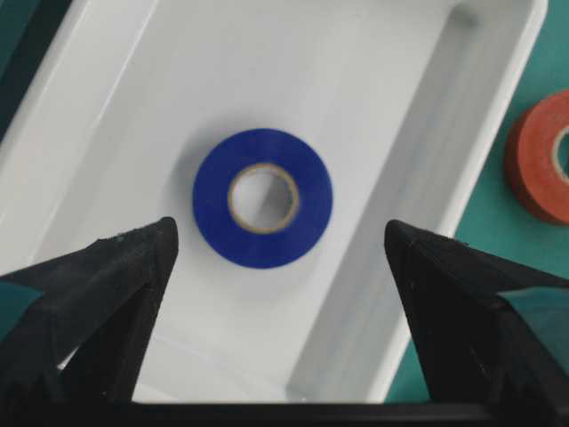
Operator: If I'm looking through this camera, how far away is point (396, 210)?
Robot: 12.6 in
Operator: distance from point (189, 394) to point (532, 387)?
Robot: 9.7 in
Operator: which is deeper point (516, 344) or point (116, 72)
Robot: point (116, 72)
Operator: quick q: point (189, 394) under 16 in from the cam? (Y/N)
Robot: Y
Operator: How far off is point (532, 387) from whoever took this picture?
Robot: 3.6 in
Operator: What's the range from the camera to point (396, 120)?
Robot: 12.8 in
